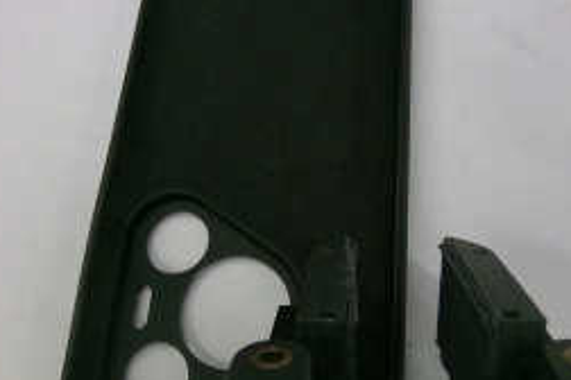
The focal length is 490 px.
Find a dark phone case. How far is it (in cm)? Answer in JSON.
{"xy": [261, 134], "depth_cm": 13.7}
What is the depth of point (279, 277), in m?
0.126
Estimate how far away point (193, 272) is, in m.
0.127
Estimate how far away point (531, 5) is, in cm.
14.4
